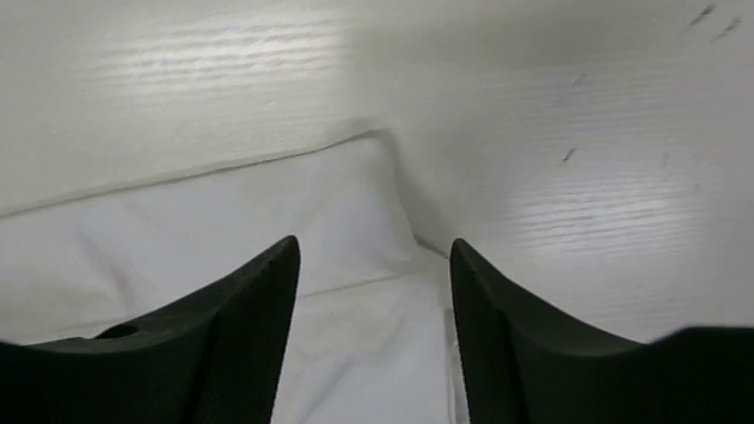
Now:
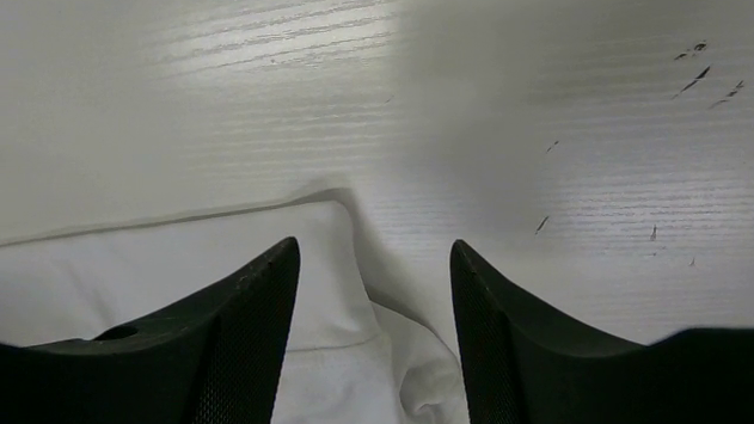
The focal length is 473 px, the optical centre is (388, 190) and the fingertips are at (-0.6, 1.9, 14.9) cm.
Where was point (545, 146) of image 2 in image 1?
[573, 79]
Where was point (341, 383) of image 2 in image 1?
[395, 312]
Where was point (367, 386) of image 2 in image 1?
[420, 312]
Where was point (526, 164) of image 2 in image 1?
[555, 98]
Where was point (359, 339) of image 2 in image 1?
[409, 268]
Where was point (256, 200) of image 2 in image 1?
[295, 146]
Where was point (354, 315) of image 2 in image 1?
[402, 246]
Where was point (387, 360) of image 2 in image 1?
[437, 284]
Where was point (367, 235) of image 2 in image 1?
[409, 170]
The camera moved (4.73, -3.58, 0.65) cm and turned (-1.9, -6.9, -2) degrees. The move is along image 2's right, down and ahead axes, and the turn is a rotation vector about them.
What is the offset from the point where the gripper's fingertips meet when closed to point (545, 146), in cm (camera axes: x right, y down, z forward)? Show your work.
Same point in image 1: (573, 79)
Lens distortion: small
With the camera's turn undone = (573, 79) rotated by (1.9, 6.9, 2) degrees = (649, 63)
Shift in x = 649 - 545 = 104 px
Pixels from centre = 649 - 388 = 261 px
Depth = (focal length * move right - pixels from centre * move ahead) / shift = (473 * 4.73 - 261 * 0.65) / 104 = (2237.29 - 169.65) / 104 = 2067.64 / 104 = 19.9 cm
Right of the camera = (x - centre x) * depth / focal length = (545 - 388) * 19.9 / 473 = 6.6 cm
Down from the camera = (y - centre y) * depth / focal length = (146 - 190) * 19.9 / 473 = -1.9 cm
From the fingertips = (right, down, depth) - fingertips = (6.6, -1.9, 19.9) - (-0.6, 1.9, 14.9) = (7.2, -3.8, 5.0) cm
Between the fingers? no
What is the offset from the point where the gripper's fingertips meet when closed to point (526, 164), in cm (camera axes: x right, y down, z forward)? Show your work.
Same point in image 1: (555, 98)
Lens distortion: small
With the camera's turn undone = (555, 98) rotated by (1.9, 6.9, 2) degrees = (627, 84)
Shift in x = 627 - 526 = 101 px
Pixels from centre = 627 - 388 = 239 px
Depth = (focal length * move right - pixels from centre * move ahead) / shift = (473 * 4.73 - 239 * 0.65) / 101 = (2237.29 - 155.35) / 101 = 2081.94 / 101 = 20.6 cm
Right of the camera = (x - centre x) * depth / focal length = (526 - 388) * 20.6 / 473 = 6.0 cm
Down from the camera = (y - centre y) * depth / focal length = (164 - 190) * 20.6 / 473 = -1.1 cm
From the fingertips = (right, down, depth) - fingertips = (6.0, -1.1, 20.6) - (-0.6, 1.9, 14.9) = (6.6, -3.0, 5.7) cm
Between the fingers? no
